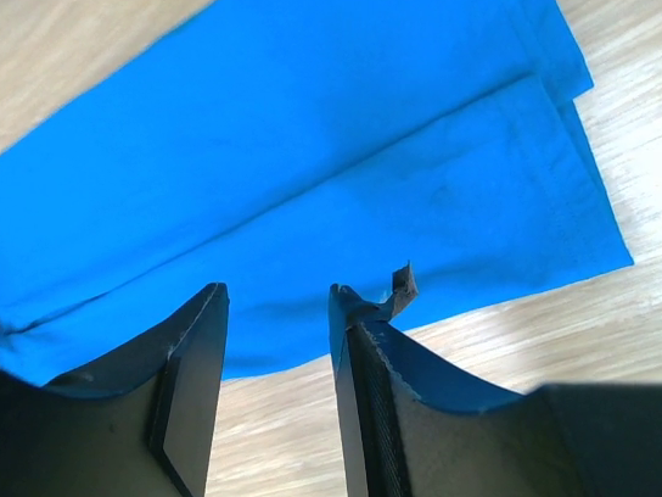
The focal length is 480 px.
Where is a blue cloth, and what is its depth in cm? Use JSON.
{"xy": [363, 113], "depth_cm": 25.1}
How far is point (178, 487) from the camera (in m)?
0.09
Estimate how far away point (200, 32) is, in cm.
27.5
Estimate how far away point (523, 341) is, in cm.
24.7
